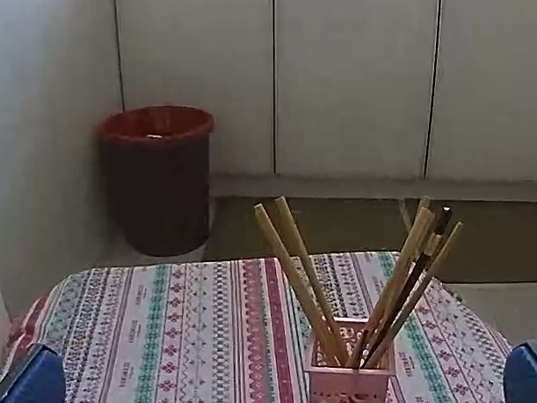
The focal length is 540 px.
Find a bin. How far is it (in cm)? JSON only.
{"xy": [153, 150], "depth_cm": 112.0}
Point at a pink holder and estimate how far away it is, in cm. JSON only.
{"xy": [343, 396], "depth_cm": 45.0}
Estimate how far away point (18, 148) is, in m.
0.82
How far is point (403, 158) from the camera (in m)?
1.43
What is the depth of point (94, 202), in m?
1.18
